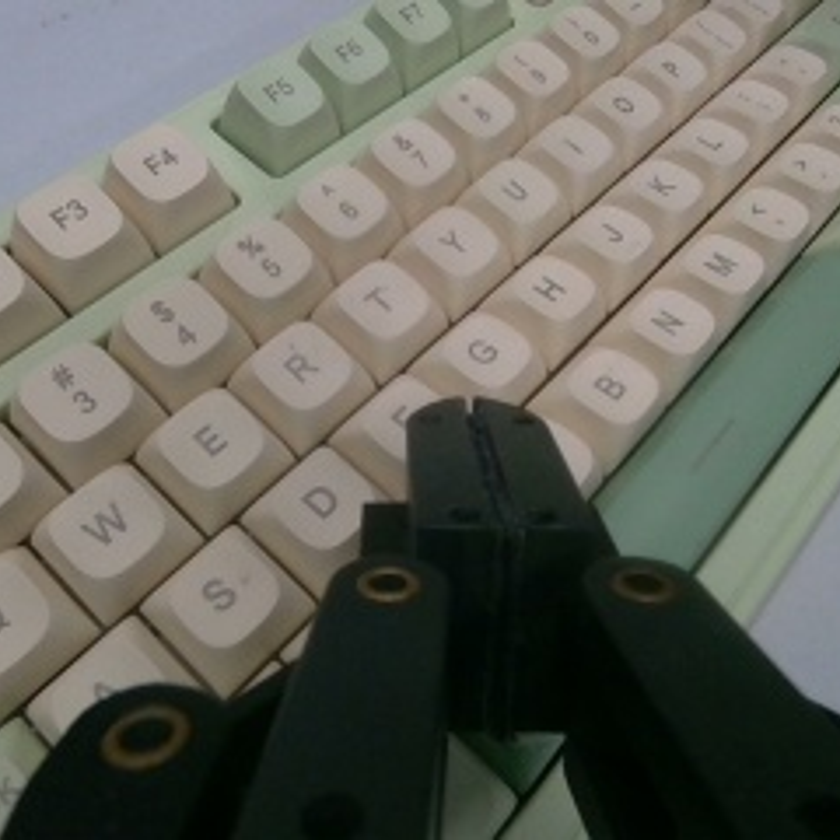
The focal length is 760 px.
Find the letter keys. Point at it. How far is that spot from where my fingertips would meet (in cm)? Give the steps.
Where the fingertips would meet: at (453, 471), depth ≈ 11.4 cm
Letter keys: at (348, 316), depth ≈ 12.7 cm
Forward = object depth - fingertip depth = 12.7 - 11.4 = 1.3 cm
Right of the fingertips ≈ -1.6 cm
Down from the fingertips ≈ -2.5 cm
Straight-line distance = sqrt(forward^2 + right^2 + down^2) = sqrt(1.3^2 + (-1.6)^2 + (-2.5)^2) = 3.2 cm
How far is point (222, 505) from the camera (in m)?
0.112
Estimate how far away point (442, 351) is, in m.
0.127
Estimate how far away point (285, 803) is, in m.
0.049
